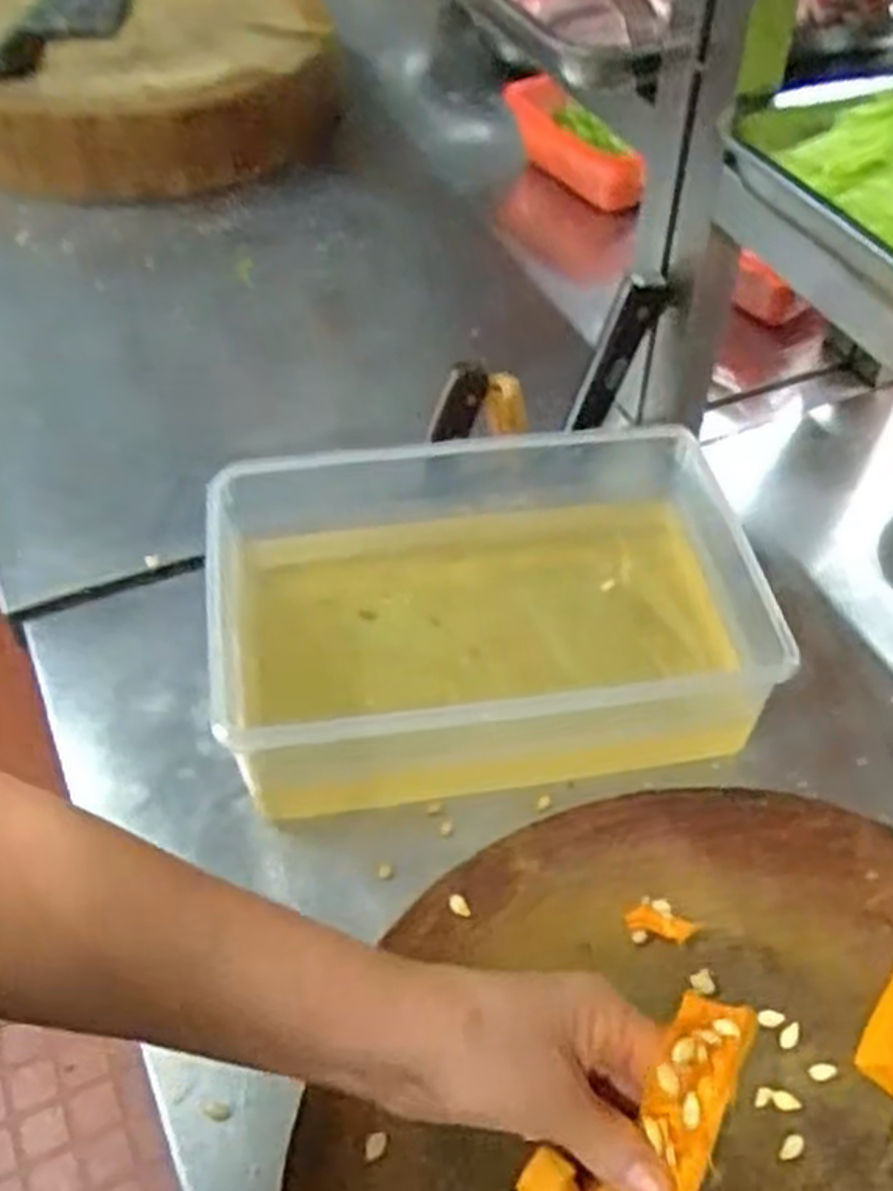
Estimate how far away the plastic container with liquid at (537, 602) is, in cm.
70.6
